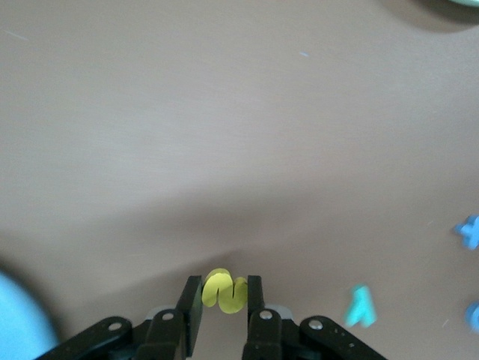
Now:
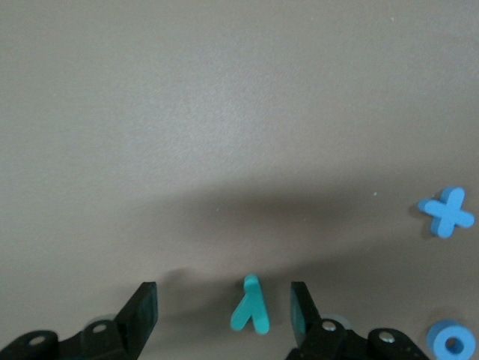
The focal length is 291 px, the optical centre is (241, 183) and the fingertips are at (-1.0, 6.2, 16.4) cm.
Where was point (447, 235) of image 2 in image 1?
[475, 246]
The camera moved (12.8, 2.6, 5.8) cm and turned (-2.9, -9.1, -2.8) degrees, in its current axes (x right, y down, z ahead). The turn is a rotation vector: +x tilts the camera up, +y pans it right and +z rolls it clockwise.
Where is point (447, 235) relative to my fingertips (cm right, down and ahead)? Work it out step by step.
In image 1: (475, 246)
Lens distortion: small
Without the rotation = (475, 246) rotated by (2.9, 9.1, 2.8) degrees = (556, 254)
Shift in x = 556 - 447 = 109 px
Pixels from centre = 556 - 241 = 315 px
Depth = (focal length * move right - pixels from centre * move ahead) / shift = (291 * 12.8 - 315 * 5.8) / 109 = (3724.8 - 1827) / 109 = 1897.8 / 109 = 17.4 cm
Right of the camera ~ 12.5 cm
Down from the camera ~ 3.1 cm
Offset = (right, down, depth) - fingertips = (12.5, 3.1, 17.4) - (-1.0, 6.2, 16.4) = (13.5, -3.1, 1.0) cm
Would the fingertips close on that exact spot? no
